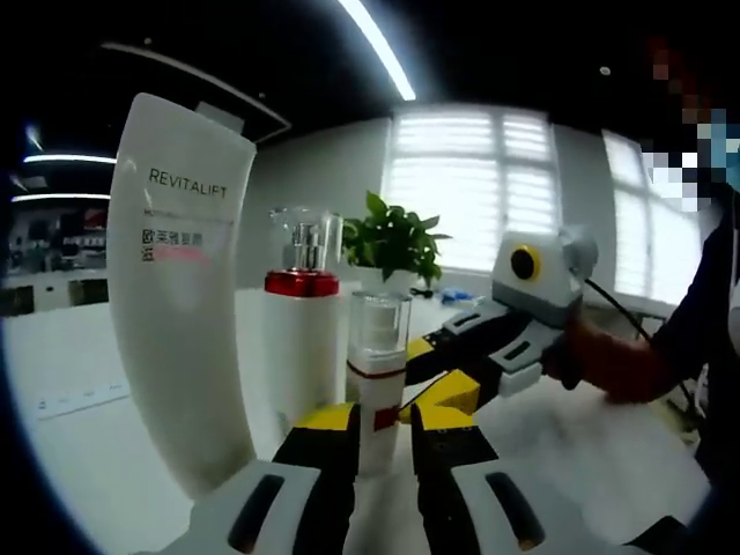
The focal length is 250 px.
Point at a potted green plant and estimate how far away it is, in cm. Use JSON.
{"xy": [401, 249], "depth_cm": 73.4}
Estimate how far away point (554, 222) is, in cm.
178.9
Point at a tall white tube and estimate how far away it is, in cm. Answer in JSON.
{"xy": [199, 421], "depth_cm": 5.6}
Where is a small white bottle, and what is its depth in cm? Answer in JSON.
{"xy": [378, 315], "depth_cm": 11.7}
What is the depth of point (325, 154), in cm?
253.8
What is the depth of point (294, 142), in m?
2.70
